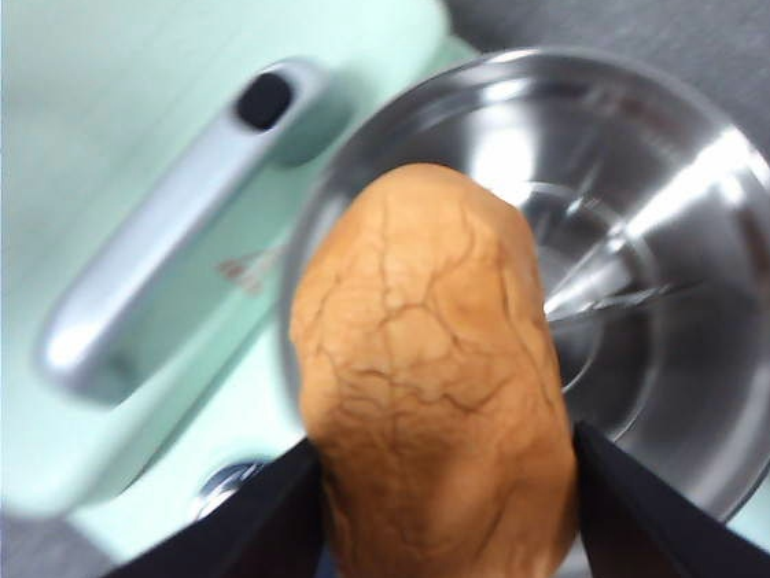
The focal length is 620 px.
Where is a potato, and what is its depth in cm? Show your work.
Position in the image: (431, 402)
Opposite edges: (304, 424), (558, 374)
Size in the image = sqrt((558 - 304)^2 + (424 - 374)^2) = 259 px
Actual size ≈ 4.6 cm
Distance from the camera = focal length * actual size / size in the image = 620 * 4.6 / 259 = 11.0 cm
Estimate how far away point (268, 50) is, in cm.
24.2
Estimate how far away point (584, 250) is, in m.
0.23
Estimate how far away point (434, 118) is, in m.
0.19
